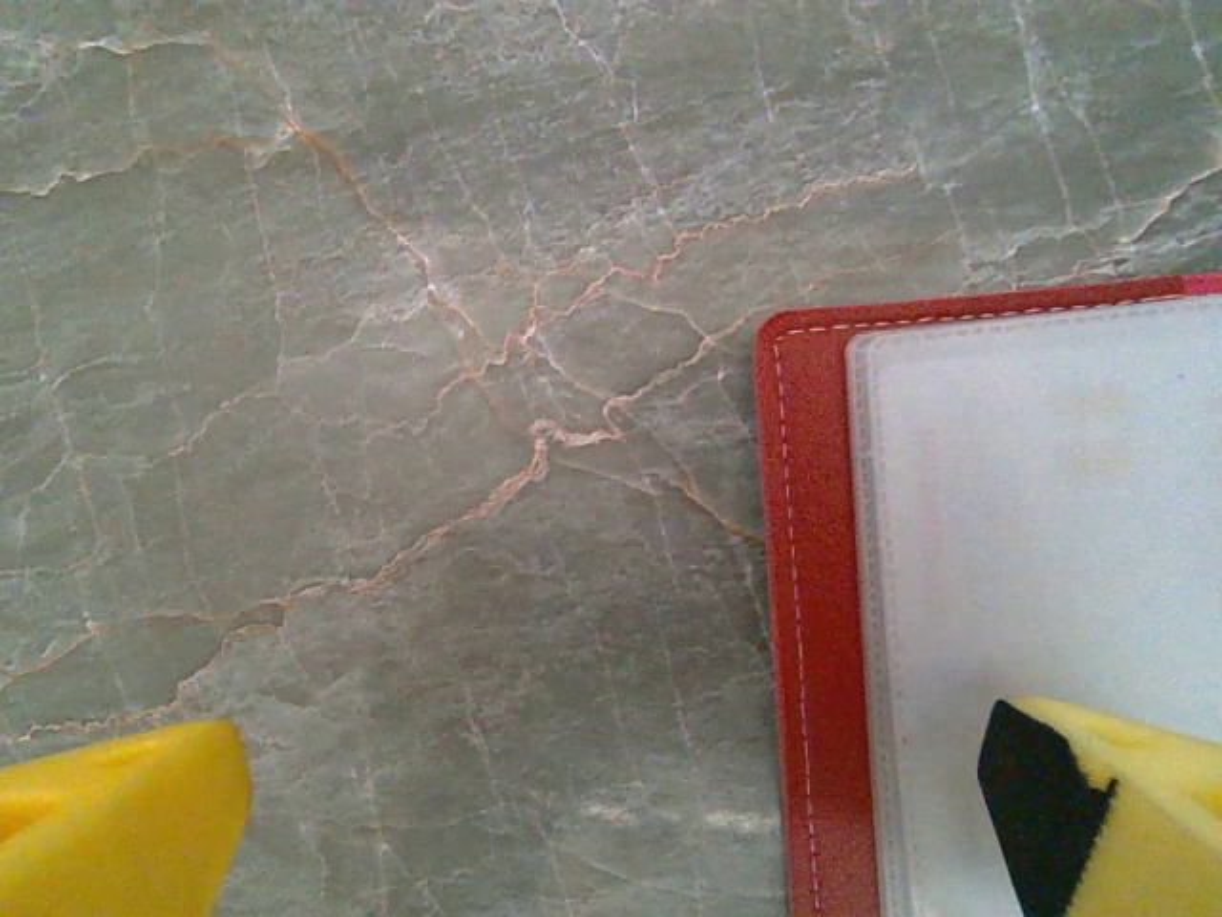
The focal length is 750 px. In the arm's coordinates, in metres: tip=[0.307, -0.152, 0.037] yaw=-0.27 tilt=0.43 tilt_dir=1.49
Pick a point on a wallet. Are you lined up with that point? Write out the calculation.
Wallet: at (804, 386)
Spot straight below the gripper: (627, 671)
Error right in the picture ≈ 0.027 m
Error up in the picture ≈ 0.045 m
Picture right, in the arm's axes = (cos(yaw), sin(yaw)) = (cos(-0.27), sin(-0.27)) = (0.964, -0.267)
Picture up, in the arm's axes = (-sin(yaw), cos(yaw)) = (0.267, 0.964)
Move = error right * picture right + error up * picture up = 0.027 * (0.964, -0.267) + 0.045 * (0.267, 0.964) = (0.038, 0.036) m
New position = tip + move = (0.307, -0.152) + (0.038, 0.036) = (0.345, -0.116) m
Distance to move = sqrt(0.038^2 + 0.036^2) = 0.052 m
Lined up (within 0.02 m)? 0.052 >= 0.02, so no
